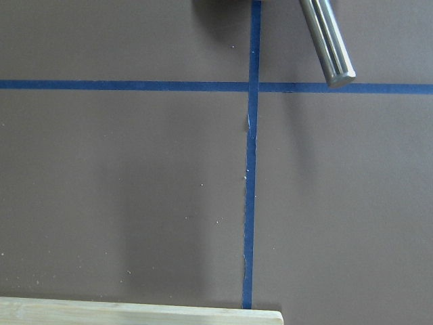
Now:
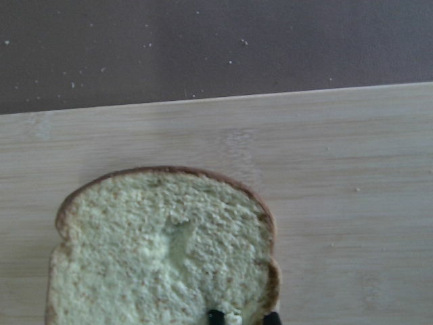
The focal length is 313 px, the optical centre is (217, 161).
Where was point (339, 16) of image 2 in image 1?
[178, 264]
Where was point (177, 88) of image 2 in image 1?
[92, 290]
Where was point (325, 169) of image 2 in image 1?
out of view
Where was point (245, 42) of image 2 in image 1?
[129, 271]
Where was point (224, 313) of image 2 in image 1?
out of view
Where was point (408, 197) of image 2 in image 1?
out of view
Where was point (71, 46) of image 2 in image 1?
[37, 260]
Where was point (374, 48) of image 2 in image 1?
[194, 283]
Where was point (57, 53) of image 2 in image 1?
[29, 263]
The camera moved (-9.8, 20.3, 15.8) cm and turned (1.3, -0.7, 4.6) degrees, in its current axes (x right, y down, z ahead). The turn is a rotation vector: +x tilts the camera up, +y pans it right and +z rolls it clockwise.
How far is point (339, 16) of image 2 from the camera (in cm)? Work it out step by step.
Same point in image 1: (178, 264)
Lens distortion: small
With the camera's turn undone = (178, 264) rotated by (-1.3, 0.7, -4.6) degrees = (190, 274)
Disparity in y = 274 - 16 = 258 px
Pixels from centre = 274 - 161 = 113 px
Depth = (focal length · move down - pixels from centre · move ahead) / disparity = (313 · 20.3 - 113 · 15.8) / 258 = (6353.9 - 1785.4) / 258 = 4568.5 / 258 = 17.7 cm
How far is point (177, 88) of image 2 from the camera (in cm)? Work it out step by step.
Same point in image 1: (92, 290)
Lens distortion: small
With the camera's turn undone = (92, 290) rotated by (-1.3, 0.7, -4.6) degrees = (106, 307)
Disparity in y = 307 - 88 = 219 px
Pixels from centre = 307 - 161 = 146 px
Depth = (focal length · move down - pixels from centre · move ahead) / disparity = (313 · 20.3 - 146 · 15.8) / 219 = (6353.9 - 2306.8) / 219 = 4047.1 / 219 = 18.5 cm
